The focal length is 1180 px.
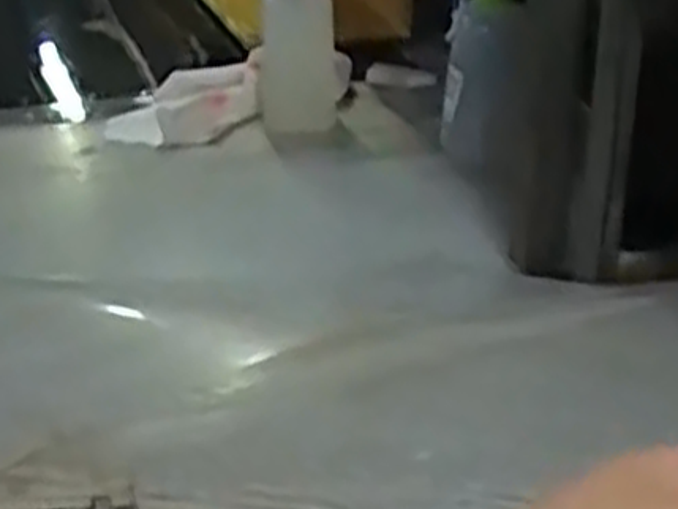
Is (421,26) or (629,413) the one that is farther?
(421,26)

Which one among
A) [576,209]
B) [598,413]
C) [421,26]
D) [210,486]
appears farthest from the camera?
[421,26]

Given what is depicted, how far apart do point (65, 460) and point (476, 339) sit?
0.17 meters

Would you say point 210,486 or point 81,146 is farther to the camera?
point 81,146

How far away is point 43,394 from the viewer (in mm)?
462

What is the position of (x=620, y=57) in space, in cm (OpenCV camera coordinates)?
(13.5, -9.4, 56.4)

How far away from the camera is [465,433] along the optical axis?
450mm

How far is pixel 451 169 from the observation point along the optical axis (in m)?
0.79

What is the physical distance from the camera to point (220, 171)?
847mm

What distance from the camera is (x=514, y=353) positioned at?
0.49m

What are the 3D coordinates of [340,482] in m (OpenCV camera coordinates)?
(0.001, 0.084, 0.436)

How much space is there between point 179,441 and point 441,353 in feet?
0.37

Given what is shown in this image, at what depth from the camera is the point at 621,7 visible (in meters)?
0.56

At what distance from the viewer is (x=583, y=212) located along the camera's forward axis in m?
0.60

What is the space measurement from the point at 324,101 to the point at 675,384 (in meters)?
0.46

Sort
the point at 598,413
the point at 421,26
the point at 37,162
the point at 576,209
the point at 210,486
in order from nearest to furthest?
the point at 210,486
the point at 598,413
the point at 576,209
the point at 37,162
the point at 421,26

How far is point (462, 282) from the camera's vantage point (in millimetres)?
734

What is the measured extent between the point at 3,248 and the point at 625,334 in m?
0.47

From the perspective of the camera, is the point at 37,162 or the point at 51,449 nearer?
the point at 51,449

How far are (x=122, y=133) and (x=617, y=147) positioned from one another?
42.9 centimetres

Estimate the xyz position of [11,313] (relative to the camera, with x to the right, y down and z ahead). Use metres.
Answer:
(-0.139, 0.025, 0.504)

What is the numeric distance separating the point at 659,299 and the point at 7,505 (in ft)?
0.98

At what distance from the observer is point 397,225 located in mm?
745
